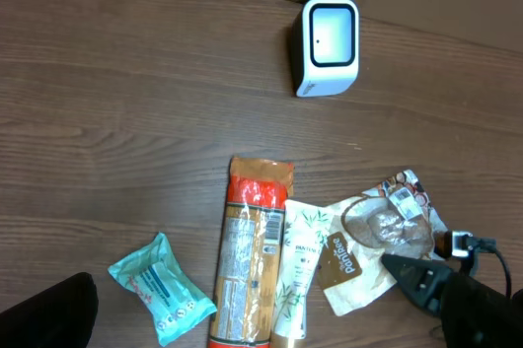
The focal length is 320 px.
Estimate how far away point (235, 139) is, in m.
0.489
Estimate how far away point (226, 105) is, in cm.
49.1
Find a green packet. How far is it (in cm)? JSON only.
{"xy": [148, 274], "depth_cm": 40.3}
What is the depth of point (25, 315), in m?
0.071
